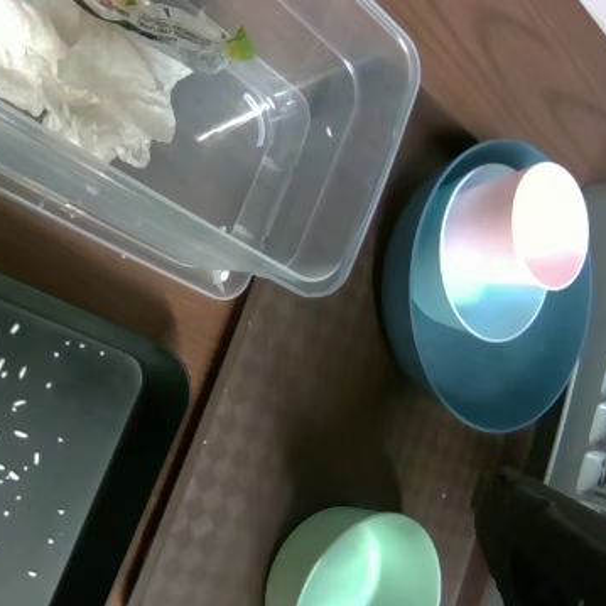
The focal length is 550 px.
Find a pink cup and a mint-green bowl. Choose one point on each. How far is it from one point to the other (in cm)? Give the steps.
Pink cup: pixel (517, 230), depth ≈ 31.1 cm
Mint-green bowl: pixel (357, 559), depth ≈ 37.6 cm
Difference across the image ≈ 23.1 cm
Depth difference = 37.6 - 31.1 = 6.5 cm
Total distance = √(difference across the image² + depth difference²) = √(23.1² + 6.5²) = 24.0 cm
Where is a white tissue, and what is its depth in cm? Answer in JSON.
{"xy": [59, 61], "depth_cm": 23.8}
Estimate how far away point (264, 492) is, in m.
0.342
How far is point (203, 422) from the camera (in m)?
0.320
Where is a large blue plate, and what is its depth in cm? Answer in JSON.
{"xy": [498, 382], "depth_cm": 41.3}
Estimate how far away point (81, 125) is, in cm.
24.5
